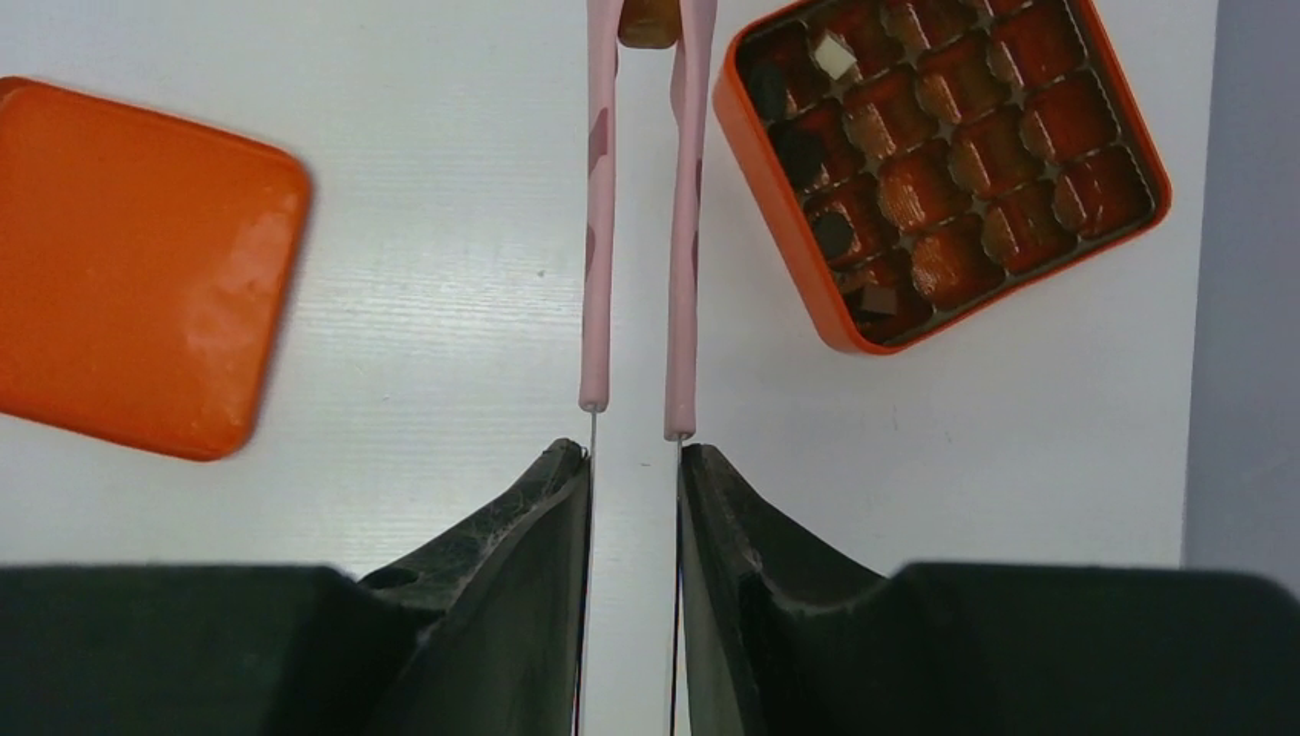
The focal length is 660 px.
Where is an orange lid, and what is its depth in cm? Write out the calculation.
Position in the image: (151, 206)
Endpoints: (82, 432), (161, 115)
Apparent size = sqrt((161 - 82)**2 + (432 - 115)**2) = 327 px
Physical size ~ 18.9 cm
Depth = focal length * physical size / apparent size = 660 * 18.9 / 327 = 38.1 cm
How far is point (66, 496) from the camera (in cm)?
38.4
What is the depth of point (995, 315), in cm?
39.4
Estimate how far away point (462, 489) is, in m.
0.390
